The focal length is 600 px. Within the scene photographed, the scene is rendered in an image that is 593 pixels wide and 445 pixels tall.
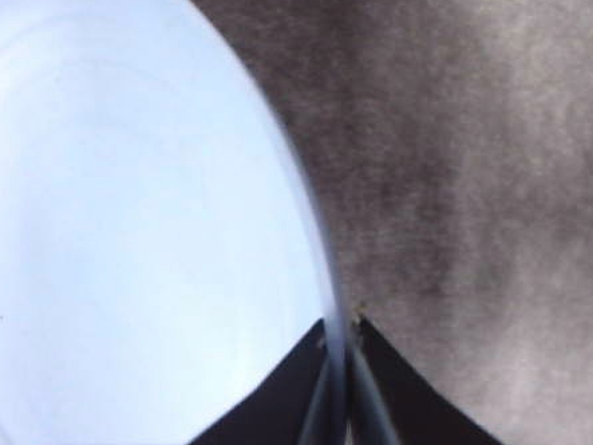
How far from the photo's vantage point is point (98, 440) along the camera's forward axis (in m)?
0.20

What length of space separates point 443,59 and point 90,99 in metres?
0.10

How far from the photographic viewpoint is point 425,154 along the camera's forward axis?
170 mm

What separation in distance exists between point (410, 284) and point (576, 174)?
0.179 feet

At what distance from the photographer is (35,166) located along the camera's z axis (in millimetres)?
193

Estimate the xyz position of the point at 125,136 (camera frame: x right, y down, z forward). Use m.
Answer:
(-0.047, -0.024, 0.171)

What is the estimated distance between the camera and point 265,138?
5.59 inches

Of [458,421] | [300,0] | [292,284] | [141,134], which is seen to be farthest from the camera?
[300,0]

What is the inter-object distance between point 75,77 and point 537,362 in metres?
0.15

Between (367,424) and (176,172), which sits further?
(176,172)

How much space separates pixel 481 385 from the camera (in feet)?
0.54

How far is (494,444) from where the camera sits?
80 mm

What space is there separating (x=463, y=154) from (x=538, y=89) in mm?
25

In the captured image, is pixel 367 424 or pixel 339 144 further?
pixel 339 144

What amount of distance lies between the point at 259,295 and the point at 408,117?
0.219 ft

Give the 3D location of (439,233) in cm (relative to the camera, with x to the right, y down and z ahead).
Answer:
(4.1, 0.3, 16.8)

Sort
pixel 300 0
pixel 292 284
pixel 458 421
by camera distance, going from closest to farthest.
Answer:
pixel 458 421
pixel 292 284
pixel 300 0

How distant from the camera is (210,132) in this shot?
153 millimetres

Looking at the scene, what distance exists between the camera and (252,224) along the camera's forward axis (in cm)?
15.2

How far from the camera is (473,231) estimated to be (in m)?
0.16

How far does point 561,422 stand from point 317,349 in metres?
0.08

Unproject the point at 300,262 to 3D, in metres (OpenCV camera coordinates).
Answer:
(0.001, 0.009, 0.144)

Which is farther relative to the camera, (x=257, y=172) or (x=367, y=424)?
(x=257, y=172)
